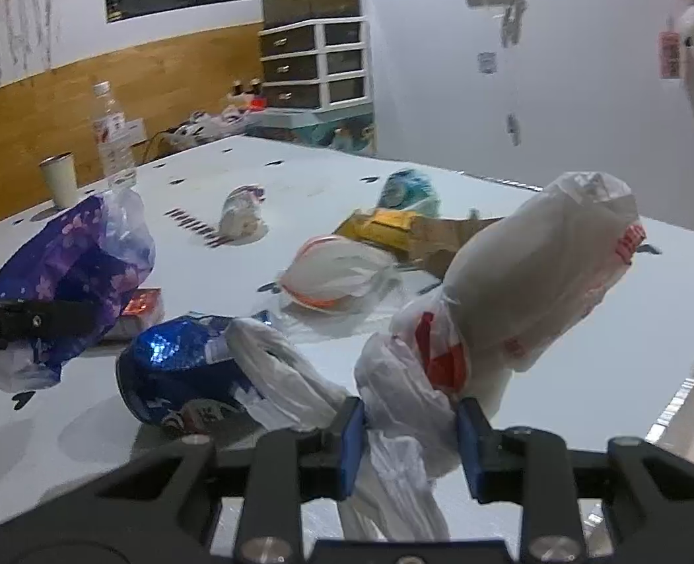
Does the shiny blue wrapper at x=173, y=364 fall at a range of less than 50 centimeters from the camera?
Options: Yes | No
Yes
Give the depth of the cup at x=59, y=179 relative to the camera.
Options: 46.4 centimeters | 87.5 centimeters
87.5 centimeters
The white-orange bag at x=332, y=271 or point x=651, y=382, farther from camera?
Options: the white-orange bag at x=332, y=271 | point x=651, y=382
the white-orange bag at x=332, y=271
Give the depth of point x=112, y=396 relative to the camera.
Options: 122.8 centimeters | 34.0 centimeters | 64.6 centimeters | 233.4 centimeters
34.0 centimeters
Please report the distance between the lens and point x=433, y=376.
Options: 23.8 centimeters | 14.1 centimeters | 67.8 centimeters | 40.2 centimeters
14.1 centimeters
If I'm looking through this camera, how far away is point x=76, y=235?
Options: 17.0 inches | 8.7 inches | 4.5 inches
8.7 inches
